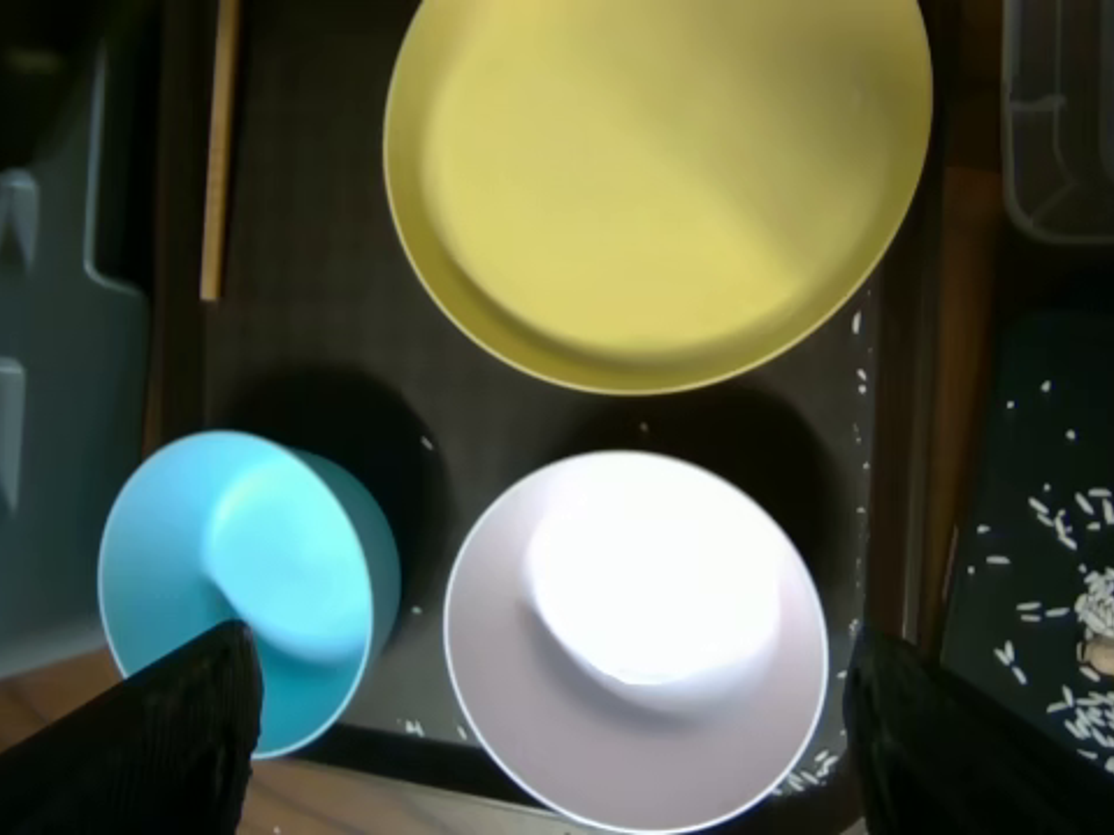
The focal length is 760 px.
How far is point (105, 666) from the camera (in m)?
0.352
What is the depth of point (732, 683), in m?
0.257
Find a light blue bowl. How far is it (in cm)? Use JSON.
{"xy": [249, 513], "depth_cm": 31.8}
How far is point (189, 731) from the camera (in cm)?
8.5
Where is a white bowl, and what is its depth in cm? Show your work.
Position in the image: (650, 734)
Opposite edges: (446, 642), (825, 642)
Size in pixels = 825 − 446 = 379 px
Physical size ≈ 12.2 cm
Distance from the camera = focal length × physical size / size in pixels = 760 × 12.2 / 379 = 24.5 cm
